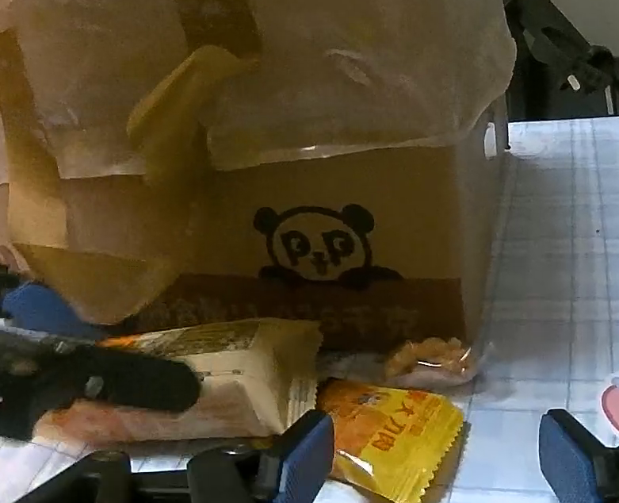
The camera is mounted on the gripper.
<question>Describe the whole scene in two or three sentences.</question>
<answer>A brown box printed with a cartoon panda face sits on a pale checked surface, with crinkled, translucent wrapping over its top. In front of it lie a cream-coloured packet, a yellow packet and a small clear-wrapped item. Dark gripper parts show along the bottom and left of the view.</answer>
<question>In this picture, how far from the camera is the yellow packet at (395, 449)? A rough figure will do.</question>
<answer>18 centimeters</answer>
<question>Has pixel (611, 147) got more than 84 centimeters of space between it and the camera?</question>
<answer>no</answer>
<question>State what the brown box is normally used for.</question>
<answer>Holding and carrying goods</answer>
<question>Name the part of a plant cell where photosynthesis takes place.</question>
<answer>The chloroplast</answer>
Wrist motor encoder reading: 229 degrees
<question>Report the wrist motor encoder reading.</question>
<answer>The wrist motor encoder reads 229 degrees.</answer>
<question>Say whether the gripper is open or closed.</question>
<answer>The gripper is open.</answer>
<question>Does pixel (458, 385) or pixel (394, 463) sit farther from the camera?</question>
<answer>pixel (458, 385)</answer>
